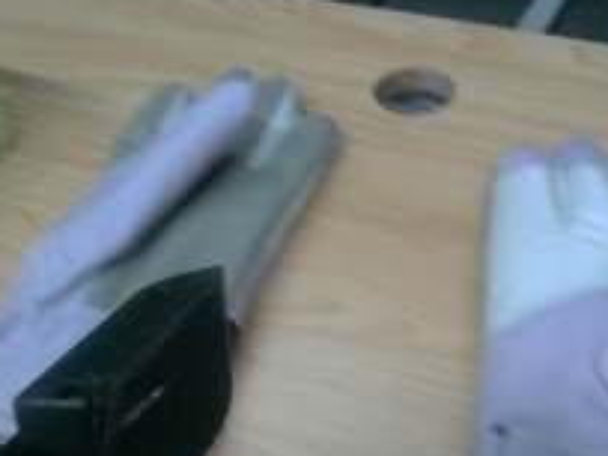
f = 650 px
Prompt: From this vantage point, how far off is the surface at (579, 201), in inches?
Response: Around 10.5 inches.

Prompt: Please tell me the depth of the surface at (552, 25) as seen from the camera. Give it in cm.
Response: Around 148.3 centimeters.

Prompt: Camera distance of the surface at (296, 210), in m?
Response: Around 0.321 meters.

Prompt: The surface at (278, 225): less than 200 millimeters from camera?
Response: No.

